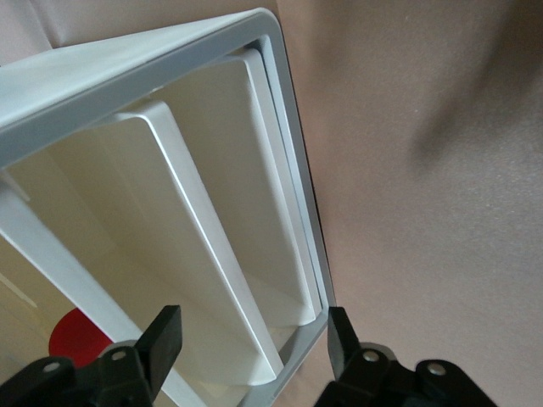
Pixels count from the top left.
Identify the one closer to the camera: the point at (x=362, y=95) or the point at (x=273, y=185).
the point at (x=362, y=95)

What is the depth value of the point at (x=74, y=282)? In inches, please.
5.6 in

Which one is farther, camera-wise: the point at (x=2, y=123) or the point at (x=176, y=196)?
the point at (x=176, y=196)

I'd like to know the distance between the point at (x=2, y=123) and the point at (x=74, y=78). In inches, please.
1.5 in

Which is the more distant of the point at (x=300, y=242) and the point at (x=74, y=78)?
the point at (x=300, y=242)

